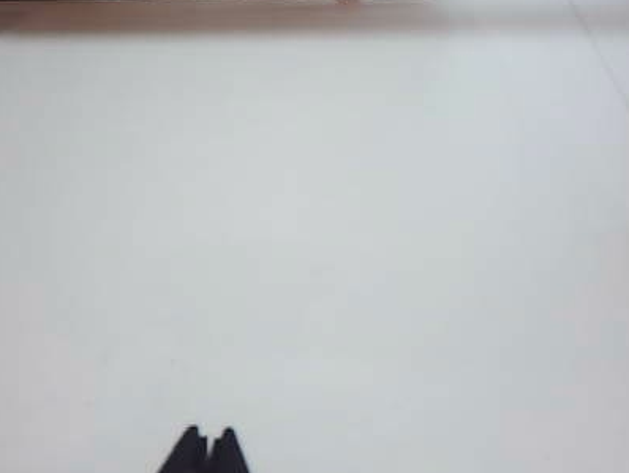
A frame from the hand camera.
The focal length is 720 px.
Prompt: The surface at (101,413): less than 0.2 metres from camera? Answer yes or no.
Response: no

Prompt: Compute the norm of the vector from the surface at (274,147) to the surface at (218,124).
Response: ~0.054 metres

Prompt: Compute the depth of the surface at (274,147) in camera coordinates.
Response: Approximately 0.458 metres.

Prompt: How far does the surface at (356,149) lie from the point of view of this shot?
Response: 0.452 metres from the camera.

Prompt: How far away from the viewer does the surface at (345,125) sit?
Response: Somewhere near 0.478 metres.

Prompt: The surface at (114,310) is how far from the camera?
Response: About 0.338 metres from the camera.

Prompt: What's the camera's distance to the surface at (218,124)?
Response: The surface at (218,124) sits about 0.488 metres away.

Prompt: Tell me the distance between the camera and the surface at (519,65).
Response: Maybe 0.545 metres.

